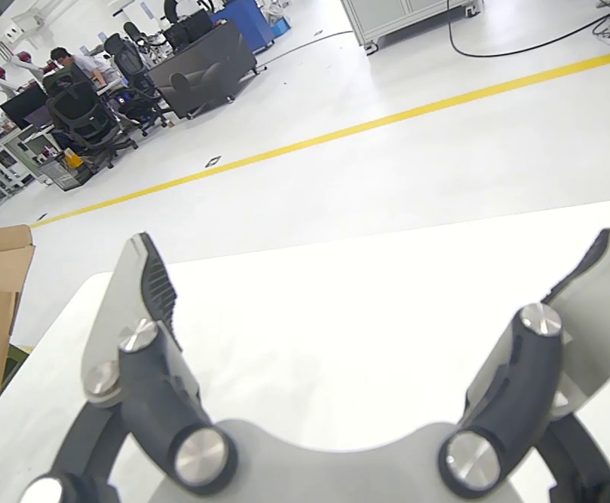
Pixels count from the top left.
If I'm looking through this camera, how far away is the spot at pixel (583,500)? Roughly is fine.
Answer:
6 centimeters
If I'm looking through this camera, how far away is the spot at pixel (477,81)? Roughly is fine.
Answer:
173 centimeters
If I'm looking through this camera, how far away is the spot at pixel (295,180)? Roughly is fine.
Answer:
194 centimeters
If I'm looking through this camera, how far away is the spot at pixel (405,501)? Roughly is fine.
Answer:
6 centimeters
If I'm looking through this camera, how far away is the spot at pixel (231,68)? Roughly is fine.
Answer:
306 centimeters
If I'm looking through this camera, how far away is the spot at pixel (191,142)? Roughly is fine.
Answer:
310 centimeters
